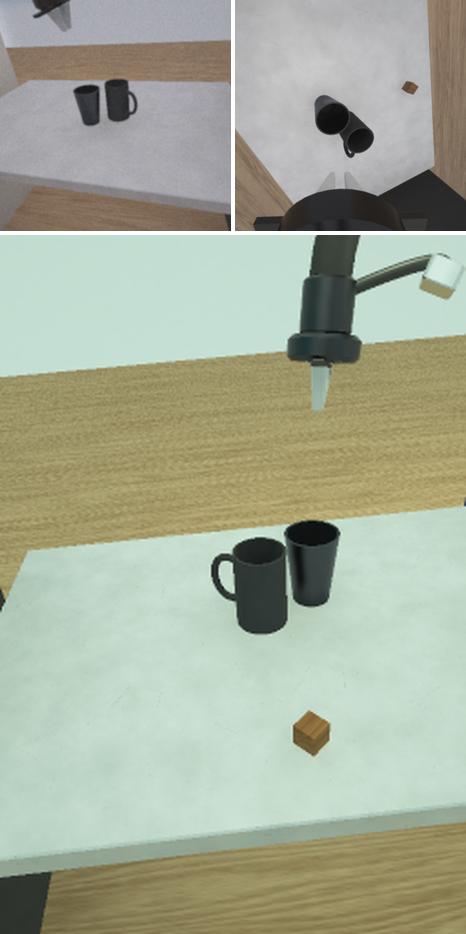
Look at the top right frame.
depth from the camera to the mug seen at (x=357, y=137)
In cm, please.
Somewhere near 38.7 cm.
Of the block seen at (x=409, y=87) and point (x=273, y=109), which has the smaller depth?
Point (x=273, y=109) is nearer the lens.
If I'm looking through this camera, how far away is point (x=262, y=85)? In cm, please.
The depth is 31.0 cm.
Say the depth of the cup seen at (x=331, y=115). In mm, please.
Its depth is about 363 mm.
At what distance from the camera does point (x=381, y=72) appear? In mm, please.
398 mm from the camera.
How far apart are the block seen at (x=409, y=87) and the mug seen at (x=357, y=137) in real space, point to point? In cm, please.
About 19.9 cm, straight-line.
